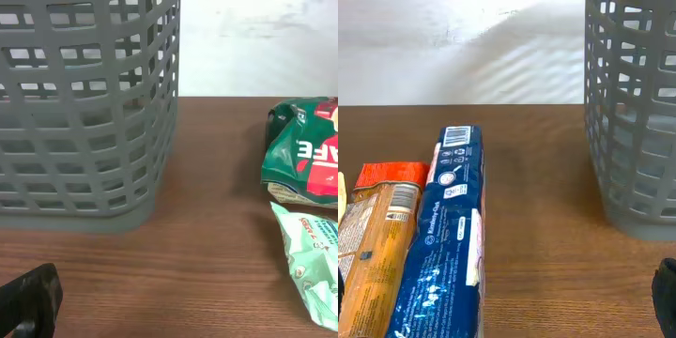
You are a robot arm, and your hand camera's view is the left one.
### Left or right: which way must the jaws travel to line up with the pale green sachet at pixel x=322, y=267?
Right

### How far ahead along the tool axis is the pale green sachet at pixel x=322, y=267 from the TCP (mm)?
117 millimetres

